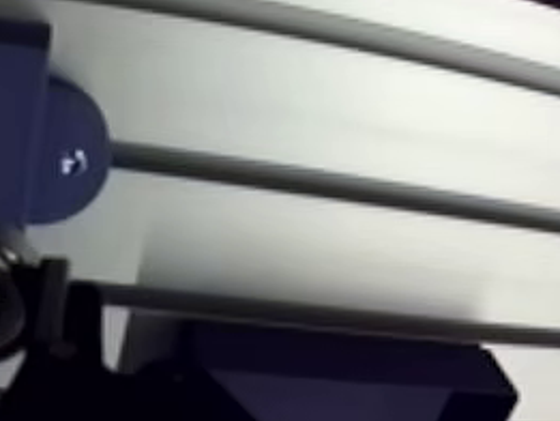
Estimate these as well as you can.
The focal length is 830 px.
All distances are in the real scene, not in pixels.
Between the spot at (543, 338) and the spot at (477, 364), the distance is 0.05 m.
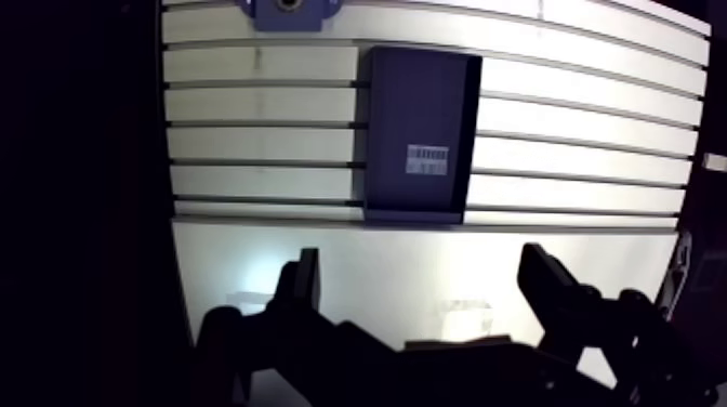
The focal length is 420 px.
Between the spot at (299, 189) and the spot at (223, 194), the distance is 0.10 m.
